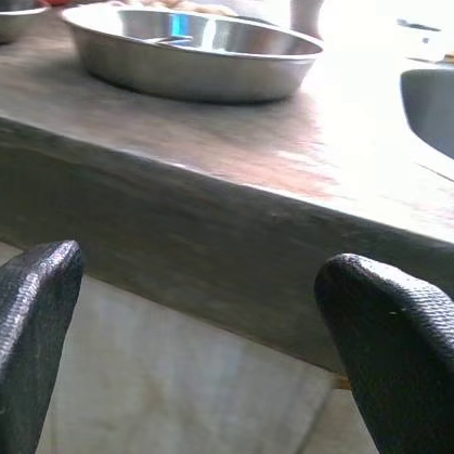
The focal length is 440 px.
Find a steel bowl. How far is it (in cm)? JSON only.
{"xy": [179, 55], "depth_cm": 23.7}
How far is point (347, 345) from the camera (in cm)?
8.8
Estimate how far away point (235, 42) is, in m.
0.370
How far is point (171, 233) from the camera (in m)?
0.199
